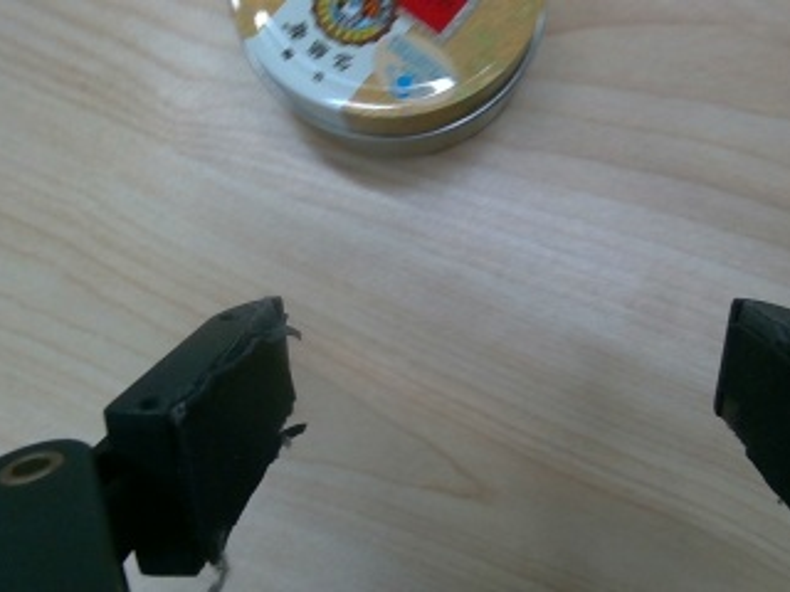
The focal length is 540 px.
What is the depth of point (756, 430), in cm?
8.3
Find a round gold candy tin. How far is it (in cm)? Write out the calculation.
Position in the image: (393, 70)
Opposite edges: (260, 76), (519, 76)
Span in the image = 519 - 260 = 259 px
Actual span ≈ 5.7 cm
Depth = focal length * actual span / span in the image = 540 * 5.7 / 259 = 11.9 cm
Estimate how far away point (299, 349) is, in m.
0.129
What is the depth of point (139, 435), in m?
0.062
